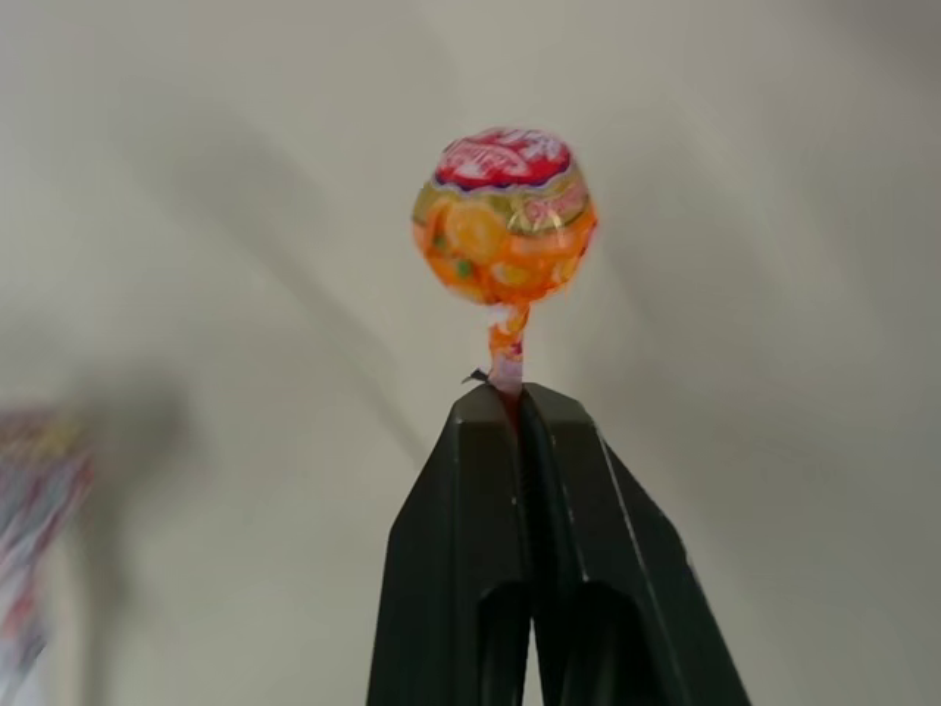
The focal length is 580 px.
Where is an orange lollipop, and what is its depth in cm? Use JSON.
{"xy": [505, 221], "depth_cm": 8.7}
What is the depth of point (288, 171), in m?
0.14
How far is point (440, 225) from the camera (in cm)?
9.0
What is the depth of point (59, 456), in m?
0.12
